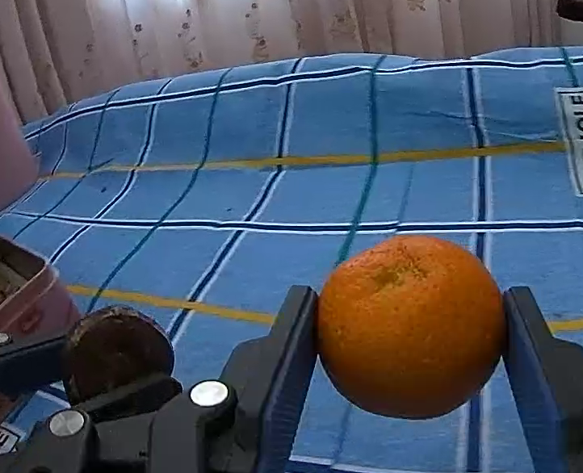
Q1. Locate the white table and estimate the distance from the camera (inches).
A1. Not in view.

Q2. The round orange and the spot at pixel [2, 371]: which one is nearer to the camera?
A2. The round orange.

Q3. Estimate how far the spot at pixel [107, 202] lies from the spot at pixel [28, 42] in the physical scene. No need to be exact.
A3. 31 inches.

